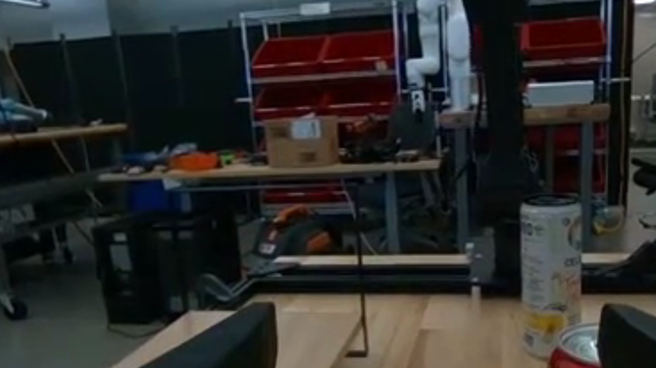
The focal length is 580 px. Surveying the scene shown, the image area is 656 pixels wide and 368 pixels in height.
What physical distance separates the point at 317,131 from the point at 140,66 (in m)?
1.859

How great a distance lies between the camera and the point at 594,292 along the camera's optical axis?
689mm

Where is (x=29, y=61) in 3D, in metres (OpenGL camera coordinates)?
(-2.200, 0.895, -4.678)

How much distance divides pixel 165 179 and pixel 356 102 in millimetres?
1267

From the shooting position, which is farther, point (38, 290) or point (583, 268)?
point (38, 290)

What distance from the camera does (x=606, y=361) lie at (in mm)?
98

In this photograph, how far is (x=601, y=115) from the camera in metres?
2.514

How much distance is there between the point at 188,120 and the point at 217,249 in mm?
1244

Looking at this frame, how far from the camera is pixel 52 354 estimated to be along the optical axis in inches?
111.82

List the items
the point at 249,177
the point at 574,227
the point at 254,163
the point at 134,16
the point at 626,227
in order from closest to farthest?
the point at 574,227 → the point at 249,177 → the point at 254,163 → the point at 626,227 → the point at 134,16

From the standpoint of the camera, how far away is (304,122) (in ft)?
9.608

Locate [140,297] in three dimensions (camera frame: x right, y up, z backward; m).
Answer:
(-0.977, -0.603, -3.134)

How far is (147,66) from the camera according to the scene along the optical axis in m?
4.188

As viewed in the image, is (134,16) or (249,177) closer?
(249,177)

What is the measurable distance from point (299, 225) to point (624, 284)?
2012mm

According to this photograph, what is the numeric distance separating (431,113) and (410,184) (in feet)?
2.665

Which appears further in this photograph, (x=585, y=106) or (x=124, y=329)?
(x=124, y=329)

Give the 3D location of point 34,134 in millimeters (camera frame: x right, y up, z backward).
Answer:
(-1685, 273, -3607)

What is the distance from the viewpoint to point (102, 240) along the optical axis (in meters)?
3.164

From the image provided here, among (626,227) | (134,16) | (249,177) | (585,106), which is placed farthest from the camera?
(134,16)

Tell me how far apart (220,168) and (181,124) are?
1.164 metres

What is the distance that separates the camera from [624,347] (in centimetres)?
9.1

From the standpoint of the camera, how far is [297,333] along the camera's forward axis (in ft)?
1.814
